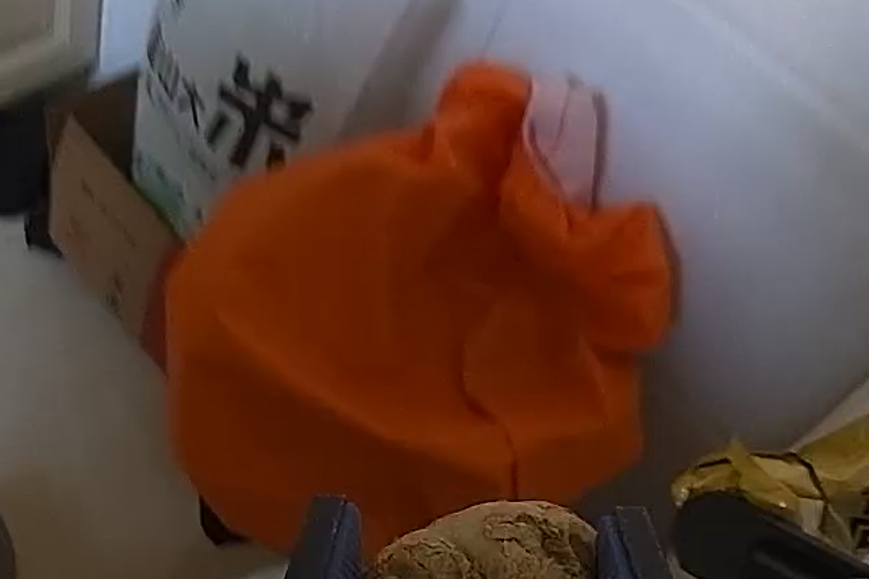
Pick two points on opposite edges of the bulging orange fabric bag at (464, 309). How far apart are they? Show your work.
Physical span ~ 37.2 cm
Edges: (180, 459), (654, 210)
Span in the image = sqrt((654 - 180)**2 + (459 - 210)**2) = 535 px
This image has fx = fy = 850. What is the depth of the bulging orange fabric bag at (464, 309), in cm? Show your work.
Distance = focal length * physical span / span in the image = 850 * 37.2 / 535 = 59.1 cm
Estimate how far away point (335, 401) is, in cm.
52.1
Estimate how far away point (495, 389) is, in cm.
58.4
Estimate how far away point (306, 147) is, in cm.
66.5
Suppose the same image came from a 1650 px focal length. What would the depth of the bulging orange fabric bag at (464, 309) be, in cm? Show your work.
Distance = focal length * physical span / span in the image = 1650 * 37.2 / 535 = 114.7 cm
